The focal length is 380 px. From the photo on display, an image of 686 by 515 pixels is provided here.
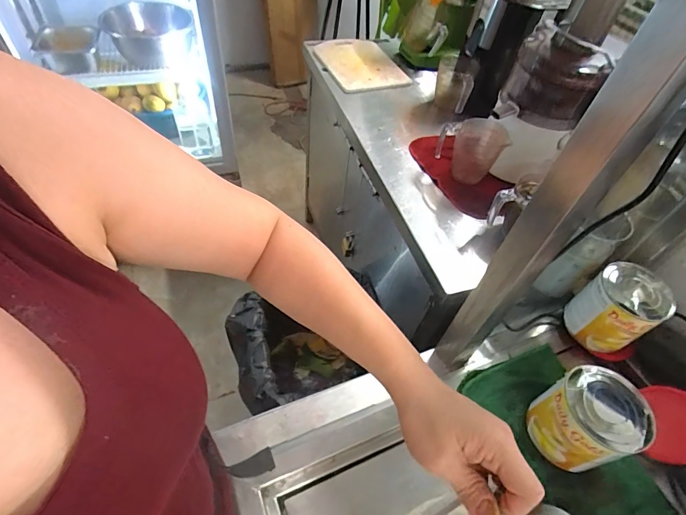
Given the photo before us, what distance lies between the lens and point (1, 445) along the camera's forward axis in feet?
0.537

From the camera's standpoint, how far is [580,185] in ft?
1.079

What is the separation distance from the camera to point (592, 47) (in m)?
0.644

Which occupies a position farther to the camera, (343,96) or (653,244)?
(343,96)

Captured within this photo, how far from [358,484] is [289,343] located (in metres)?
0.755

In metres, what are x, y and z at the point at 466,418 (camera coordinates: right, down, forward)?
(0.086, 0.112, 0.268)

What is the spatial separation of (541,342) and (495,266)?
275 mm

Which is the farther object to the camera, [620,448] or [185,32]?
[185,32]

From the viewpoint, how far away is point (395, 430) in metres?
0.531

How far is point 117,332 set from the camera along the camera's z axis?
0.212m

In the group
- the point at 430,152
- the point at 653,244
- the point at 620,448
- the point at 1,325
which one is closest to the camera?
the point at 1,325

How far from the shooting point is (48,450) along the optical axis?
0.588 feet

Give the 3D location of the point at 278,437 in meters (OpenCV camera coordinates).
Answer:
(-0.085, 0.236, 0.506)

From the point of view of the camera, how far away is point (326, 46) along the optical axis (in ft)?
4.144

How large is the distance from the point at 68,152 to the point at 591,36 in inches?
30.25

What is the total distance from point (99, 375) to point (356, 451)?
416 millimetres

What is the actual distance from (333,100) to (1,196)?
1.010m

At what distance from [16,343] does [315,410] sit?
0.410 m

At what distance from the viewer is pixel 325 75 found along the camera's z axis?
44.26 inches

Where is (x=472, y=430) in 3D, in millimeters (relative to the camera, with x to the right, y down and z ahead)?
(87, 116, 259)

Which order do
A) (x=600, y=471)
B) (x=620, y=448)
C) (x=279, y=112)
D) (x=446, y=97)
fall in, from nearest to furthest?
(x=620, y=448) → (x=600, y=471) → (x=446, y=97) → (x=279, y=112)

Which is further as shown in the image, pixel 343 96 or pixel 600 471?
pixel 343 96

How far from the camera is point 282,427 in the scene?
51.3cm
